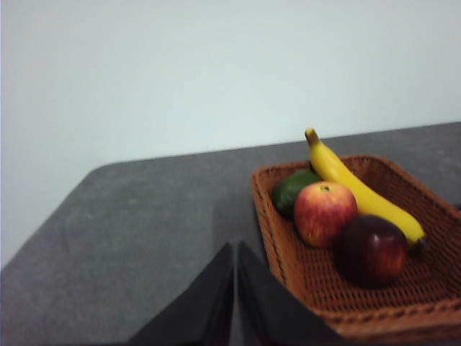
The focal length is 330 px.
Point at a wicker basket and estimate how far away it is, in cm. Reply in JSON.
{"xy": [416, 309], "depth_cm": 22.1}
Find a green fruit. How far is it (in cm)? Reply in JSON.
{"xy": [285, 191], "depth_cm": 41.3}
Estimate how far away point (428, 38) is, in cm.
69.5
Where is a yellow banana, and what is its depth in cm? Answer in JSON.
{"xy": [327, 163], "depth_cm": 42.8}
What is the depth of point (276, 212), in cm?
40.8
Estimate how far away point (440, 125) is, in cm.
77.3
